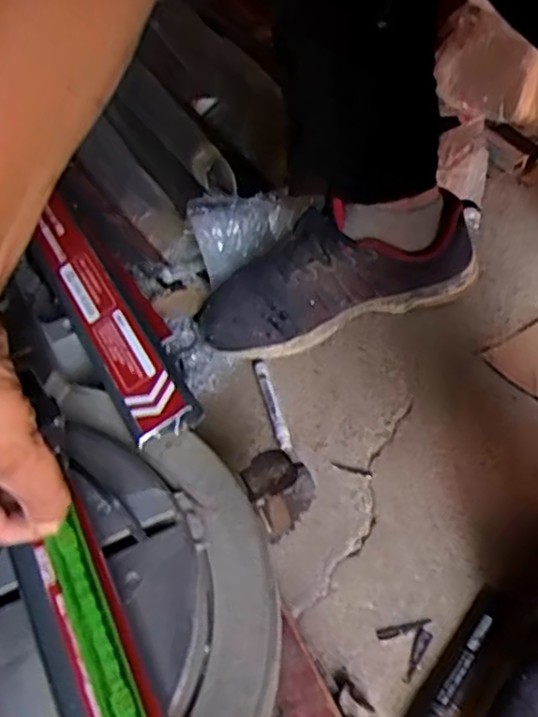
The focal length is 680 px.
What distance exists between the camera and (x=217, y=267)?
27.55 inches

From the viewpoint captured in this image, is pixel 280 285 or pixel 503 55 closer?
pixel 280 285

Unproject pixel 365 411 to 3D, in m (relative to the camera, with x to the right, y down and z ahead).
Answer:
(0.088, 0.049, 0.619)

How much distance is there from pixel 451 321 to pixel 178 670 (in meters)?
0.44

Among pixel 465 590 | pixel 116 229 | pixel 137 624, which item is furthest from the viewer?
pixel 116 229

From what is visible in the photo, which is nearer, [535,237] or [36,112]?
[36,112]

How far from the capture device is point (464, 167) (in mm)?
715

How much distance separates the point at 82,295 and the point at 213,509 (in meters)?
0.21

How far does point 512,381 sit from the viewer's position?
0.63 meters

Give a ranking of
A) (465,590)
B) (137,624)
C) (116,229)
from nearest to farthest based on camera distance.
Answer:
(137,624)
(465,590)
(116,229)

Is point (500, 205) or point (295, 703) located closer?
point (295, 703)

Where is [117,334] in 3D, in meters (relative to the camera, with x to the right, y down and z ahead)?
(-0.117, -0.018, 0.531)

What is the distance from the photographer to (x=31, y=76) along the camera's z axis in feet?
1.09

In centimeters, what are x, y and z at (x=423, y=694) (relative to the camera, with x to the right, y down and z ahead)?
(10.8, 23.6, 45.9)

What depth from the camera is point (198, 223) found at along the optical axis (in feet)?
2.23

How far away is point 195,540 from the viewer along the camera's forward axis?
1.448 ft

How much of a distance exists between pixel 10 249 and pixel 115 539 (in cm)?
19.3

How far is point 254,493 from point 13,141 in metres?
0.26

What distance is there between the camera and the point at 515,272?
72.4cm

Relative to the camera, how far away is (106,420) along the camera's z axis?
51.6 centimetres

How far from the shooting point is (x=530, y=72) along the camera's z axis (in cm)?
81.7

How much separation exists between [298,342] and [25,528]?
0.33m

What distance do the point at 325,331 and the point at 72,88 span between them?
0.37 metres
